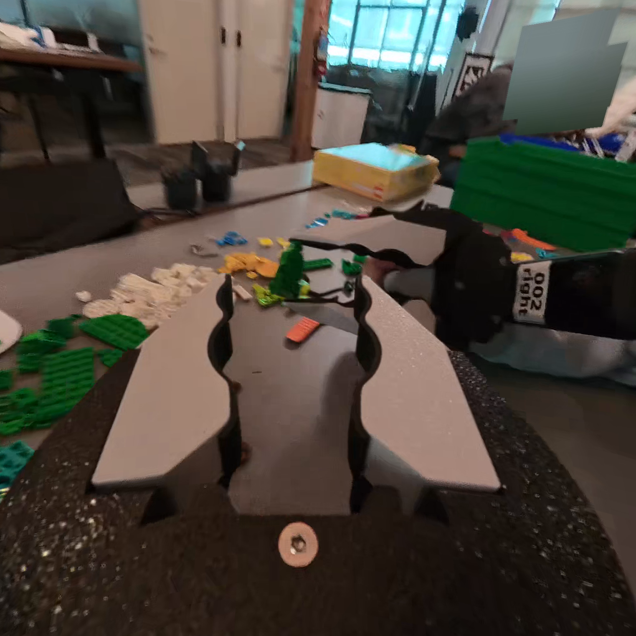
camera range to the surface at x=204, y=70:
3.84 m
camera range to the surface at x=56, y=287:
0.31 m
camera range to the surface at x=86, y=84:
1.29 m
